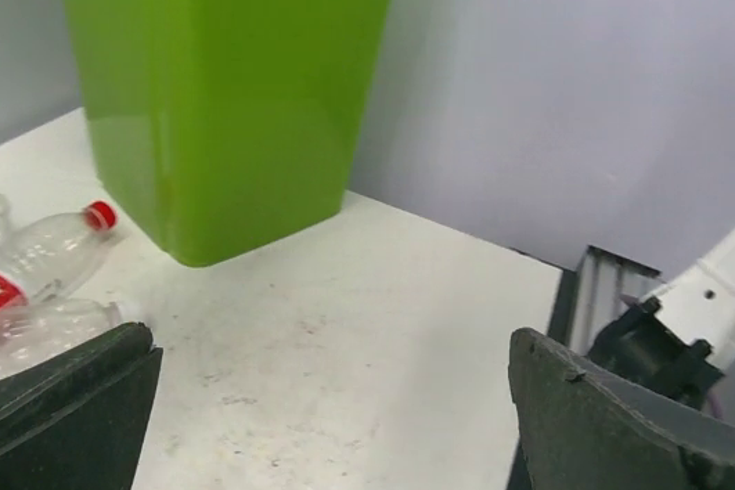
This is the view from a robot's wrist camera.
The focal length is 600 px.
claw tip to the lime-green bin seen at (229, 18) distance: 39.8 cm
